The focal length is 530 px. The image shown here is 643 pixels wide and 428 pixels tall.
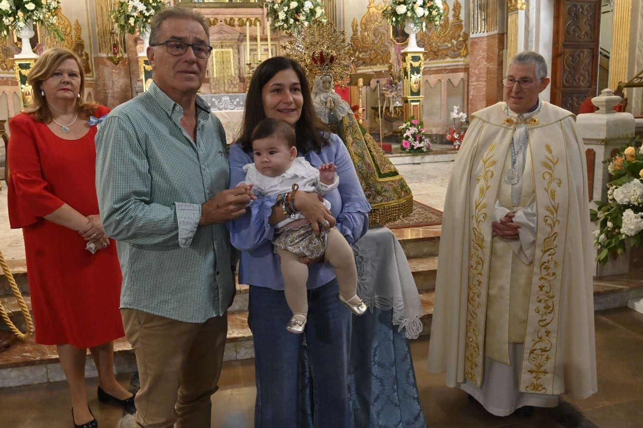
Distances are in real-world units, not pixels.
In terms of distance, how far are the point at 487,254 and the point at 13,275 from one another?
11.0 ft

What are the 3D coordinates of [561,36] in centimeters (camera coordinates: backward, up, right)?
(-1012, 339, 459)

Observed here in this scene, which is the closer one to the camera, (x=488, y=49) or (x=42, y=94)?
(x=42, y=94)

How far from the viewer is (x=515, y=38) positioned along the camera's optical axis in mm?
10306

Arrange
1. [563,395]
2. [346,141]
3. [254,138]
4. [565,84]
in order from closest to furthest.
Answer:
[254,138]
[346,141]
[563,395]
[565,84]

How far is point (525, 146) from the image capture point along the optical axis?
2.67 m

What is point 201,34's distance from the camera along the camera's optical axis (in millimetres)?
1724

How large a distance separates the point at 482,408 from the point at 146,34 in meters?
8.07

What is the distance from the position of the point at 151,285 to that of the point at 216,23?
399 inches

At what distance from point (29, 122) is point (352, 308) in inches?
67.6

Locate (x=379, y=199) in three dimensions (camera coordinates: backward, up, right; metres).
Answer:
(-2.45, 0.07, 0.27)

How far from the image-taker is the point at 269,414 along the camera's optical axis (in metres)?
1.93

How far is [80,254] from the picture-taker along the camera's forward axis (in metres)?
2.52

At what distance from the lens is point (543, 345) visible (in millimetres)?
2714

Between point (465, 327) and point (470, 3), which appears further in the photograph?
point (470, 3)

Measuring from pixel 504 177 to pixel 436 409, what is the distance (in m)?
1.32

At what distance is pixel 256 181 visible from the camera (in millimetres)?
1768

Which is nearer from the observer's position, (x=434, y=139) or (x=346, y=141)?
(x=346, y=141)

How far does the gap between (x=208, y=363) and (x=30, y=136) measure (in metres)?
1.34

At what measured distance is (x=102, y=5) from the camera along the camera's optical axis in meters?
10.6

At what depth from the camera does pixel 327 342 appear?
1934 mm

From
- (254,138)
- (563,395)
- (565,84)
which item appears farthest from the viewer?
(565,84)

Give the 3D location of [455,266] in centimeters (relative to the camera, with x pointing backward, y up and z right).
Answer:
(-281, -27, 70)
